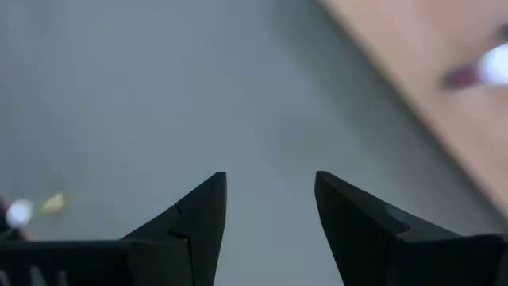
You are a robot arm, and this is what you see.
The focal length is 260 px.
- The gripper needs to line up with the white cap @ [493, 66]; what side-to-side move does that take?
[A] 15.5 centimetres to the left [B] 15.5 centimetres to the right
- B
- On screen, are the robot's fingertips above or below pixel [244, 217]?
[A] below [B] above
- B
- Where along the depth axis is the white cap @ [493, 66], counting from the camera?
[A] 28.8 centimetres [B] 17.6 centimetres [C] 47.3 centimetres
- B
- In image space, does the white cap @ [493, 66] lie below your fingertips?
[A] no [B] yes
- A
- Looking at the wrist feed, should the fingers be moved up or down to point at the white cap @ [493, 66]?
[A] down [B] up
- B
